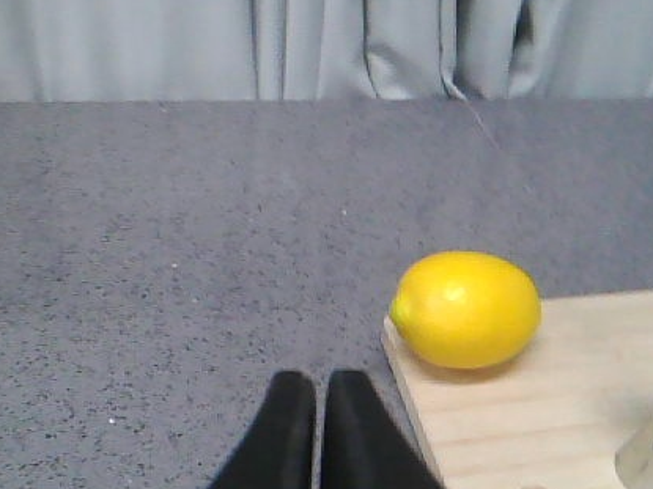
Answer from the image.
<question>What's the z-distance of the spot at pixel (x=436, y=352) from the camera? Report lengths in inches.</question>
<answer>16.0 in</answer>
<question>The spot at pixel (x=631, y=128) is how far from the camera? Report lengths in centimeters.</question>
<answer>73.7 cm</answer>
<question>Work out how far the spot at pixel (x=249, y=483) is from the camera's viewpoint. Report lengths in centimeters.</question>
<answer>8.4 cm</answer>
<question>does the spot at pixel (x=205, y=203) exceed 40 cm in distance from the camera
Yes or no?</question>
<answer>yes</answer>
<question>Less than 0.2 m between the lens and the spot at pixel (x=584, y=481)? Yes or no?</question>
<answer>no</answer>
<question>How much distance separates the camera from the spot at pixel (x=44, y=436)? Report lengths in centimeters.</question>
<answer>40.7 cm</answer>
